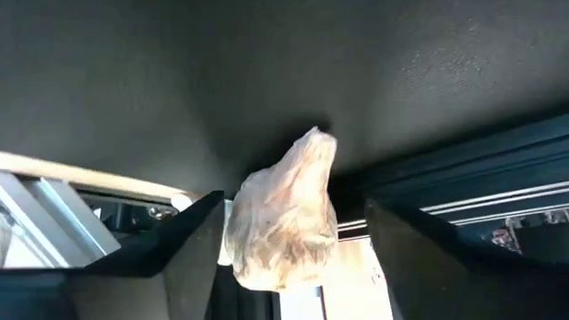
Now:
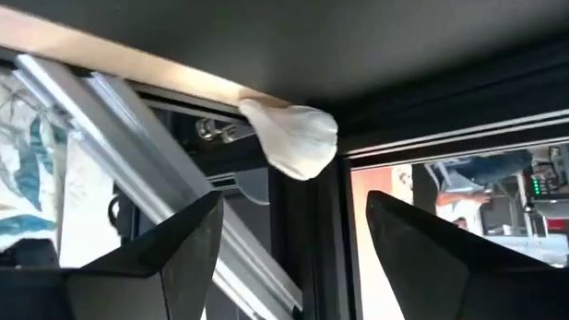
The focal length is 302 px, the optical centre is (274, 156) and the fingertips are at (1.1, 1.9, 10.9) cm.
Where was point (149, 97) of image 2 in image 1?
[91, 193]
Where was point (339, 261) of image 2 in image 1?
out of view
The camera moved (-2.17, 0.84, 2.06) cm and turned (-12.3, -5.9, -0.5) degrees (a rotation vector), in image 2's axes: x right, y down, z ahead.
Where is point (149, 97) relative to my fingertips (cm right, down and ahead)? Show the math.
Same point in image 1: (91, 193)
Lens distortion: small
With the camera's turn undone = (91, 193) rotated by (12.3, 5.9, 0.5) degrees = (132, 126)
Disparity in y = 126 - 97 = 29 px
Pixels from centre = 126 - 156 = -30 px
Depth = (focal length × move down - pixels from centre × move ahead) / disparity = (302 × 0.84 - (-30) × 2.06) / 29 = (253.68 - (-61.8)) / 29 = 315.48 / 29 = 10.9 cm
Right of the camera = (x - centre x) × depth / focal length = (149 - 274) × 10.9 / 302 = -4.5 cm
Down from the camera = (y - centre y) × depth / focal length = (97 - 156) × 10.9 / 302 = -2.1 cm
Offset = (right, down, depth) - fingertips = (-4.5, -2.1, 10.9) - (1.1, 1.9, 10.9) = (-5.6, -4.0, 0.0) cm
If I closed now, would that point be between the fingertips? no
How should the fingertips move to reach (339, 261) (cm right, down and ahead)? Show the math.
Same point in image 1: out of view, so can't triangulate
Depth ≈ 14.7 cm
Right of the camera = (x - centre x) × depth / focal length = (339 - 274) × 14.7 / 302 = 3.2 cm
Down from the camera = (y - centre y) × depth / focal length = (261 - 156) × 14.7 / 302 = 5.1 cm
Offset = (right, down, depth) - fingertips = (3.2, 5.1, 14.7) - (1.1, 1.9, 10.9) = (2.1, 3.2, 3.8) cm
If I closed now, would that point be between the fingertips? no
